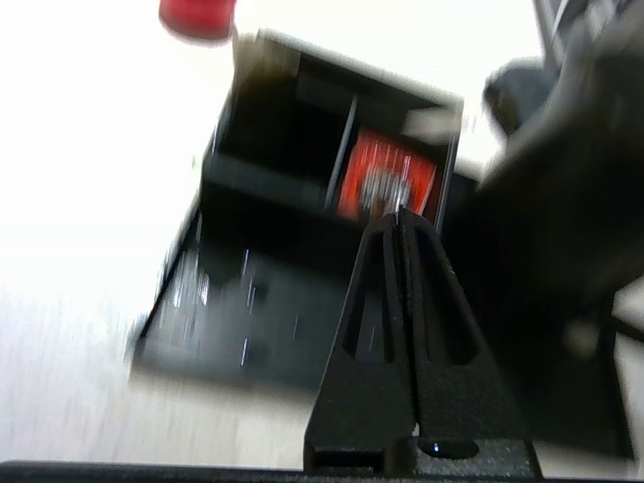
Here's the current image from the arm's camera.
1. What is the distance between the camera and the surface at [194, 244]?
about 305 millimeters
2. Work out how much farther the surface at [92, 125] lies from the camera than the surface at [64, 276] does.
about 63 millimeters
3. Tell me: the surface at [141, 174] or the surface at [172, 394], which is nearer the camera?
the surface at [172, 394]
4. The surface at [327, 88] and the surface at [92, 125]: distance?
about 180 millimeters
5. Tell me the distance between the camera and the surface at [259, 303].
about 294 millimeters
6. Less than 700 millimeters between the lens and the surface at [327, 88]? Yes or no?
yes
